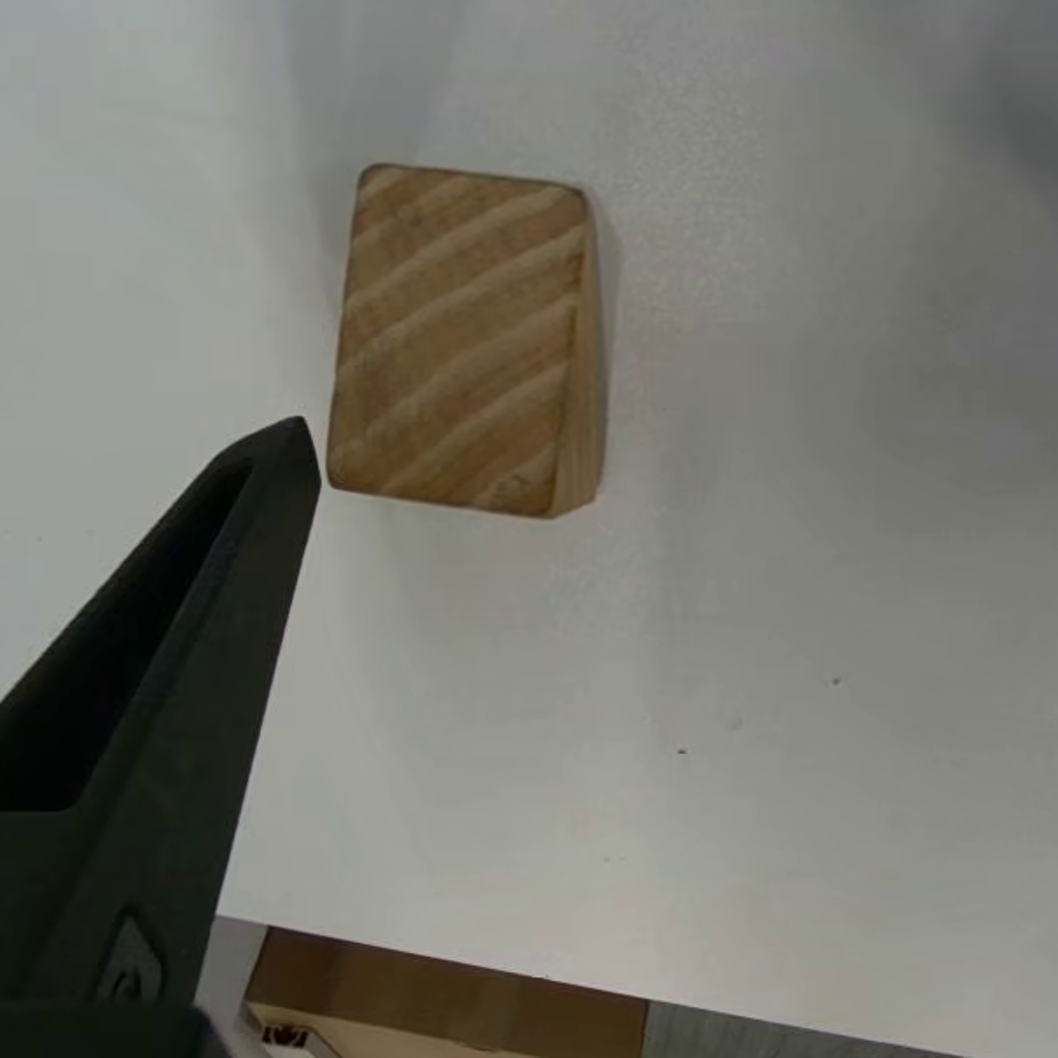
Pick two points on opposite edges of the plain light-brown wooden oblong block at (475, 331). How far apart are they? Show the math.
Actual size ≈ 3.5 cm
Endpoints: (458, 507), (492, 175)
Size in pixels = sqrt((492 - 458)^2 + (507 - 175)^2) = 334 px
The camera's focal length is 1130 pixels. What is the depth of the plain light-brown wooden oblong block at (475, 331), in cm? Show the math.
Distance = focal length * actual size / size in pixels = 1130 * 3.5 / 334 = 11.8 cm
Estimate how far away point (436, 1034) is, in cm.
84.5
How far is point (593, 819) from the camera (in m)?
0.230
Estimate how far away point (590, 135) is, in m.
0.113
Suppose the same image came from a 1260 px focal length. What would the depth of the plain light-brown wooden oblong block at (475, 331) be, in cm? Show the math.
Distance = focal length * actual size / size in pixels = 1260 * 3.5 / 334 = 13.2 cm
